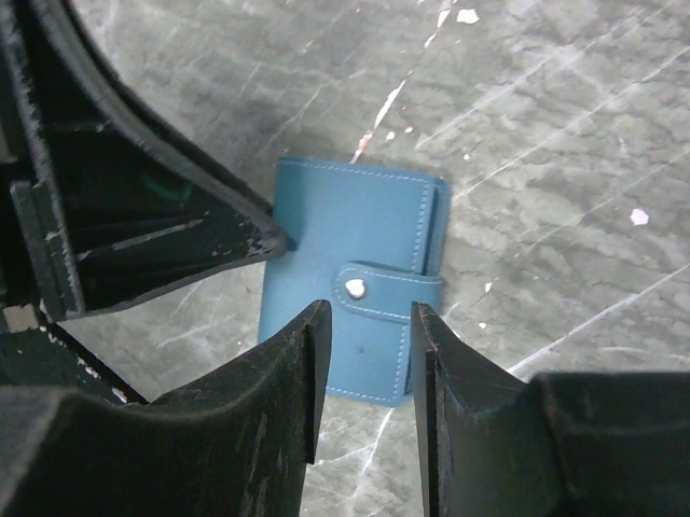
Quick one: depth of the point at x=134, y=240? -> 6.6 inches or so.
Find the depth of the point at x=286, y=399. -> Estimated at 3.5 inches.
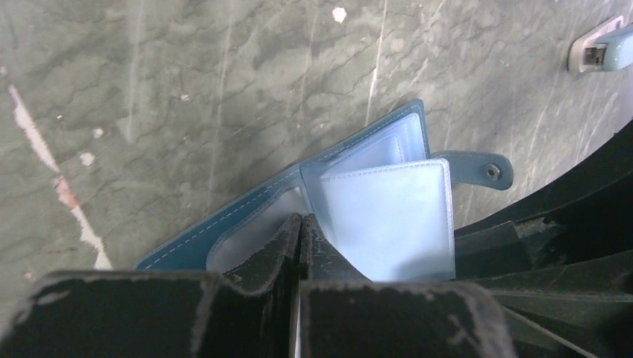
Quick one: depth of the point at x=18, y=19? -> 3.3 inches or so.
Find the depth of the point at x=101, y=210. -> Estimated at 4.2 inches.
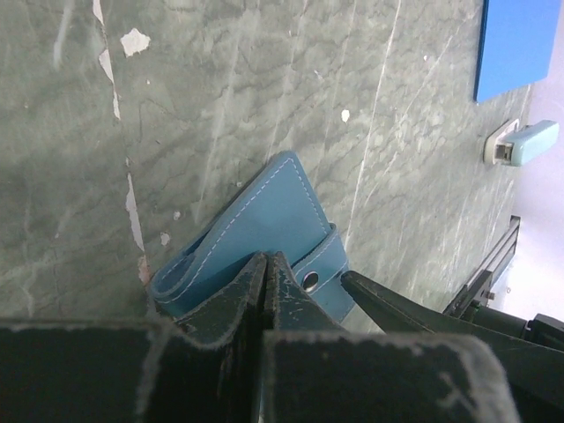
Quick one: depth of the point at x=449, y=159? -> 12.7 inches or so.
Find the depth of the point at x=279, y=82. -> Estimated at 6.0 inches.
